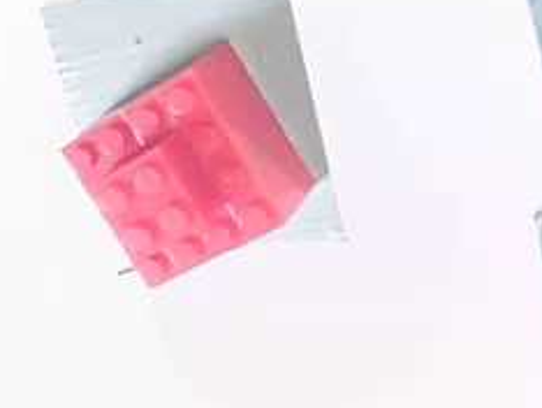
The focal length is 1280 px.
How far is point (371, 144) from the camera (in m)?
0.24
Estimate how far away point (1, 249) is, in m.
0.27
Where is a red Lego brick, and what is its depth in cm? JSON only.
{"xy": [191, 172], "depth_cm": 22.1}
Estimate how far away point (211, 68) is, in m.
0.23
